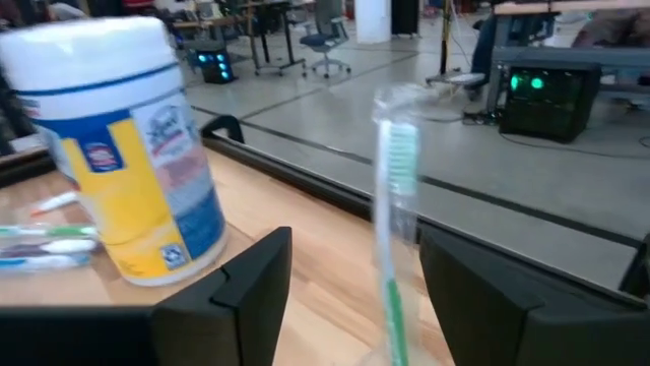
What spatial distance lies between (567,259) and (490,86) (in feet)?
5.95

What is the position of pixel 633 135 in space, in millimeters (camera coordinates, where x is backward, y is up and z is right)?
(-2324, 345, 2185)

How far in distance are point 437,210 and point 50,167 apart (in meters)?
1.65

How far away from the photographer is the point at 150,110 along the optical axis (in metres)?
0.24

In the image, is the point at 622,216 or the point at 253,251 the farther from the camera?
the point at 622,216

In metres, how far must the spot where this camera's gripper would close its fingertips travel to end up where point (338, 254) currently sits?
0.21

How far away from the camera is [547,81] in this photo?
7.600 ft

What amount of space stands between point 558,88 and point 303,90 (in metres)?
2.71

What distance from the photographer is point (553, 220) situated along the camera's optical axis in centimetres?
163.3

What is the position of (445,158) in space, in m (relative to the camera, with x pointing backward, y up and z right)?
(-2.312, 0.185, 0.844)

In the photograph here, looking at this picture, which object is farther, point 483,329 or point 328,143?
point 328,143

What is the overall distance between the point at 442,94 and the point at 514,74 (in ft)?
3.00

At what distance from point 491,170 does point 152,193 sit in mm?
2215

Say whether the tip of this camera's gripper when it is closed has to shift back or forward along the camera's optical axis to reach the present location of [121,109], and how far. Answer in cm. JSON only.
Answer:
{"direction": "forward", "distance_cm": 11.5}

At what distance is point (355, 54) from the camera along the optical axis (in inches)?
219.70

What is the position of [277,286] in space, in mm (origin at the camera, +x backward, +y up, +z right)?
(-87, -27, -12)

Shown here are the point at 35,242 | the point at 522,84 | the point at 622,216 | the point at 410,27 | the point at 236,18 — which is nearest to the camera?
the point at 35,242

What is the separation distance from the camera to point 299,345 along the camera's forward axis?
23.7 cm

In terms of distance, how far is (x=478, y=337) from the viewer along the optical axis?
73mm

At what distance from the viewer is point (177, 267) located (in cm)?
29.2

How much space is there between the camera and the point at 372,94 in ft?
12.35

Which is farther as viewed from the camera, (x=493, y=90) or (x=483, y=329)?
(x=493, y=90)

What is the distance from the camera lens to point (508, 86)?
2.49 meters

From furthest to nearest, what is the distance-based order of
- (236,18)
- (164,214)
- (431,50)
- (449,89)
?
1. (431,50)
2. (236,18)
3. (449,89)
4. (164,214)

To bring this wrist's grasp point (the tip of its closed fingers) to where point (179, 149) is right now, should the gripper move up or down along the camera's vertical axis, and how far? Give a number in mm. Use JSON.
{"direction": "up", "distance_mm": 46}

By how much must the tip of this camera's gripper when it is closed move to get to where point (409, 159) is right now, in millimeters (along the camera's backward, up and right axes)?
(-21, 28, 23)

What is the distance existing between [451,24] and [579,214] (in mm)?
2622
